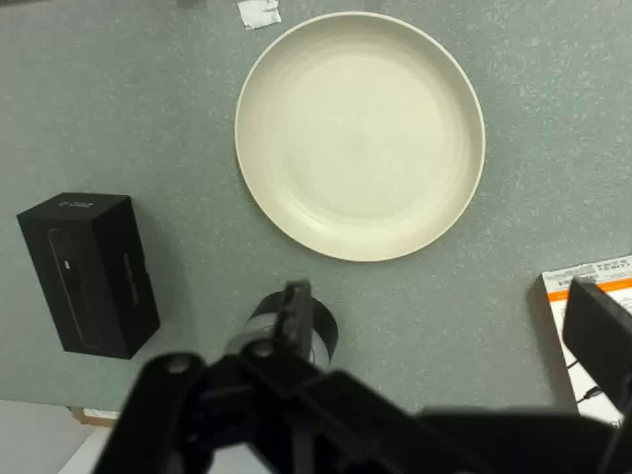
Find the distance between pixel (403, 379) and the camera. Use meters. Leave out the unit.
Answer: 0.632
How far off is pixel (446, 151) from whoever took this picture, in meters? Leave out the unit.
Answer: 0.477
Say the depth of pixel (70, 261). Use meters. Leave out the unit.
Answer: 0.592
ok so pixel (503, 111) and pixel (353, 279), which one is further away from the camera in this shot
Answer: pixel (353, 279)
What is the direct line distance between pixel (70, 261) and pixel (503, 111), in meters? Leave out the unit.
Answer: 0.513
